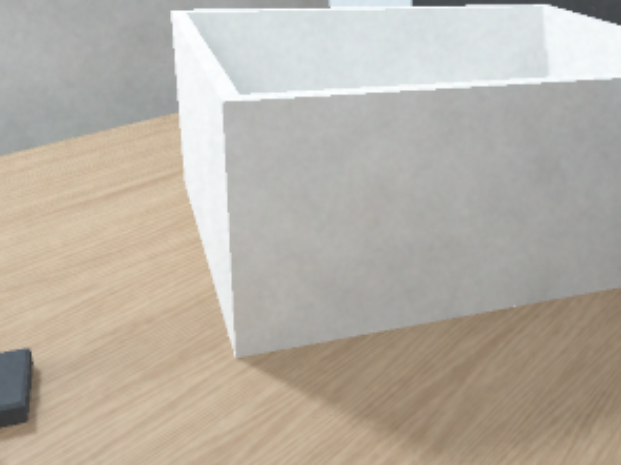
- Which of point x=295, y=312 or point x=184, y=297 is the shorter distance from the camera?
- Looks like point x=295, y=312.
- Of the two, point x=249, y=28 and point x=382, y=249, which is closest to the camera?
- That's point x=382, y=249.
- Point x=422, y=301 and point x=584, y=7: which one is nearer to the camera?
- Point x=422, y=301 is nearer.
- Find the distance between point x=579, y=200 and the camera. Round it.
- About 19 inches from the camera.
